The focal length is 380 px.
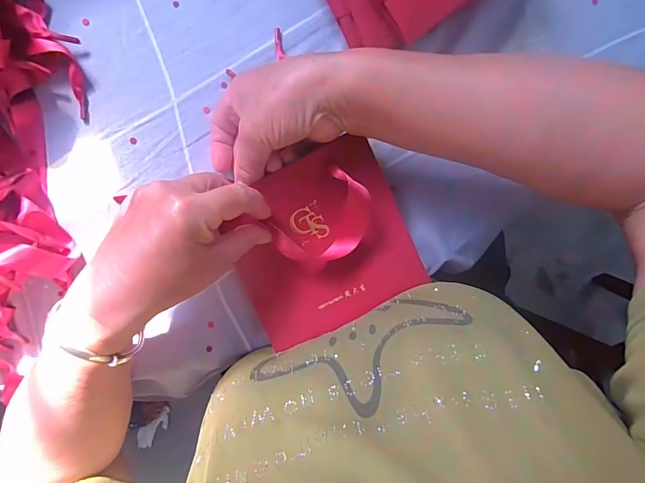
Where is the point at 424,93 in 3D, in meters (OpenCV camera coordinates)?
(0.059, -0.086, 0.219)

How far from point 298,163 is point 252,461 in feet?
0.672

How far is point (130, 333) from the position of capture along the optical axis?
23.0cm

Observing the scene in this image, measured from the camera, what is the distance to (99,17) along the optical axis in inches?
12.08

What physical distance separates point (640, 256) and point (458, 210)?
0.134m

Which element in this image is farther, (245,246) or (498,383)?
(245,246)

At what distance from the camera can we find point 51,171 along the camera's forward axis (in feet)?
0.999

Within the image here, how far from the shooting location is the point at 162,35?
0.310 m

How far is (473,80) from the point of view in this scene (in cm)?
21.3

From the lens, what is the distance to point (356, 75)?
224 millimetres

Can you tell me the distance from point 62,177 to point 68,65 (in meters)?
0.090

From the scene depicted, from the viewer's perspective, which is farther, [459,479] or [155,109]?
[155,109]

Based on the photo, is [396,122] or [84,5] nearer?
[396,122]

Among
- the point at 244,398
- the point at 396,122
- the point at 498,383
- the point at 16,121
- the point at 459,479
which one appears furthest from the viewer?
the point at 16,121

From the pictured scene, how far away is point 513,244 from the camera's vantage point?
1.822ft

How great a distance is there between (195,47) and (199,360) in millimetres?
264

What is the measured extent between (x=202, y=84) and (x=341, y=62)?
5.69 inches

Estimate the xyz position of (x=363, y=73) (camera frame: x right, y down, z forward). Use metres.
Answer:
(0.024, -0.100, 0.223)

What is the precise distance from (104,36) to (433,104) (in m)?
0.274

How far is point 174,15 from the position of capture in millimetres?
311

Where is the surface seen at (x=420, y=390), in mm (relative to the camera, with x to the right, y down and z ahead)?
(58, 88, 224)

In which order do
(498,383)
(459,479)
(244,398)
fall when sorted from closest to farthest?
(459,479), (498,383), (244,398)

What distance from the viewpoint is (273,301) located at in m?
0.307
